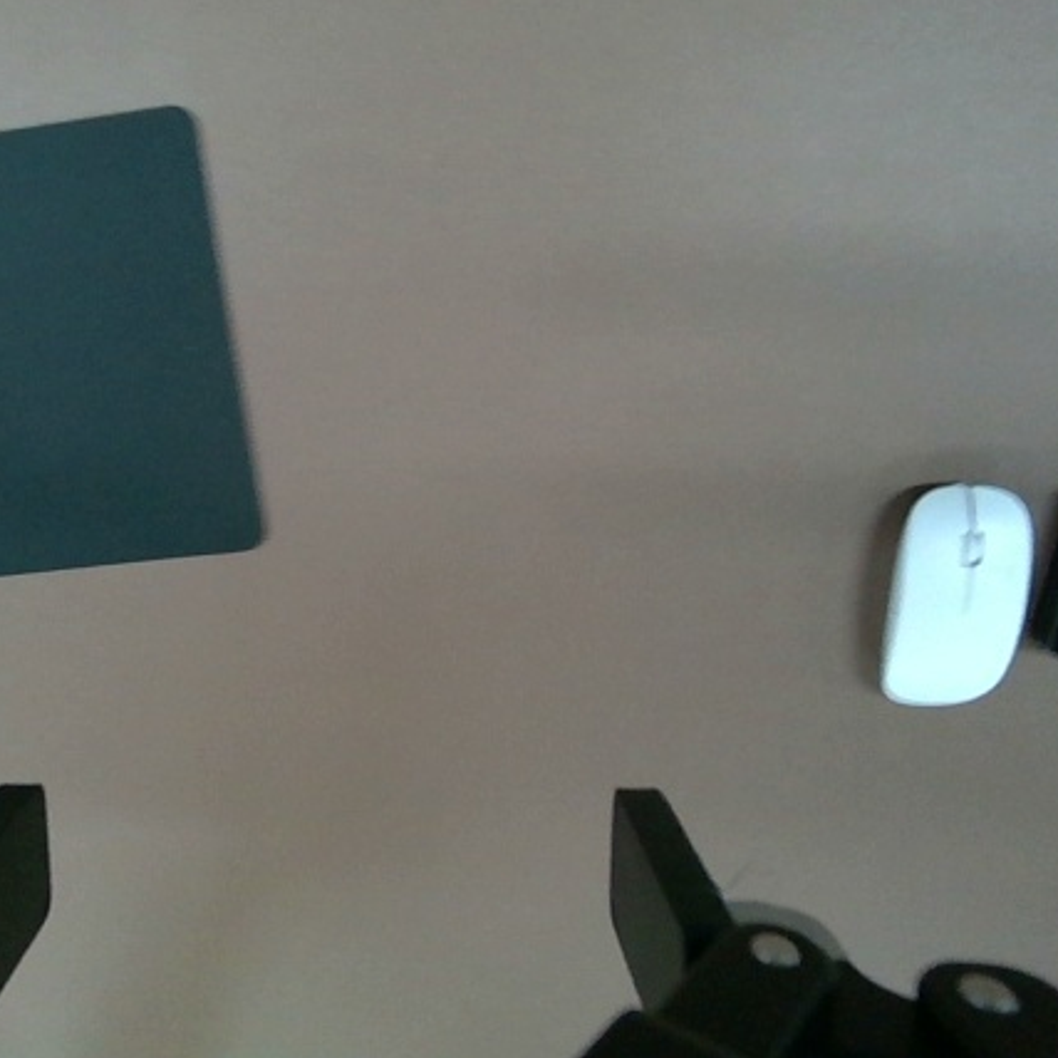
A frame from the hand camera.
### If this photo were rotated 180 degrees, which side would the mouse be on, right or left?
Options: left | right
left

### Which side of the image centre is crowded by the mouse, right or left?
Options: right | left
right

